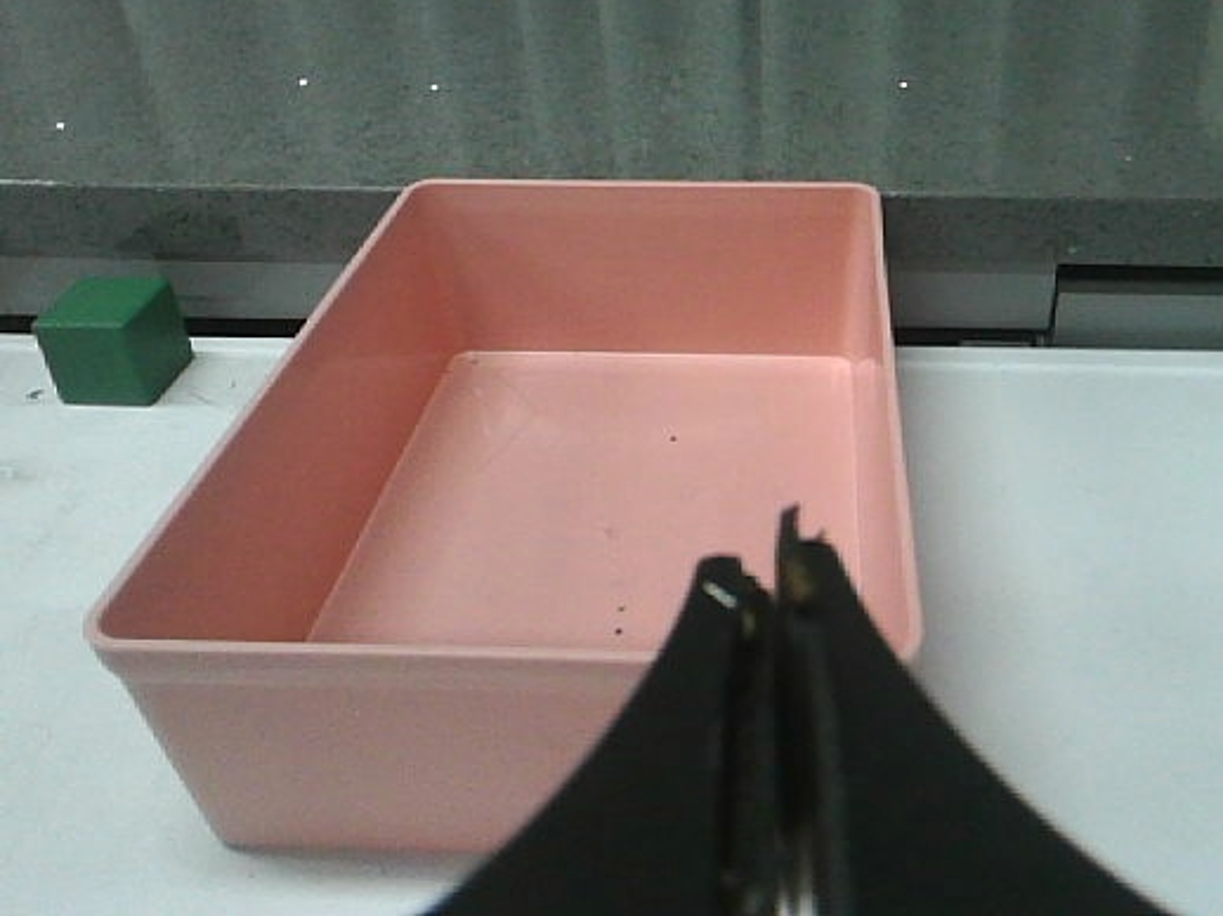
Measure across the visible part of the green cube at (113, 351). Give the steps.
Real size ≈ 6.7 cm
Opposite edges: (113, 277), (113, 404)
Size in the image = 404 - 277 = 127 px
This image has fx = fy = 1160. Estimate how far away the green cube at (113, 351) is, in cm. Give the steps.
Depth = focal length · real size / size in the image = 1160 · 6.7 / 127 = 61.2 cm
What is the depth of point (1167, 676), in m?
0.443
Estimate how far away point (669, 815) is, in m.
0.071
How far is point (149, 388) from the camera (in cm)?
60.5
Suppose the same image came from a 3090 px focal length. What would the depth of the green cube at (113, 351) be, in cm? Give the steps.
Depth = focal length · real size / size in the image = 3090 · 6.7 / 127 = 163.0 cm
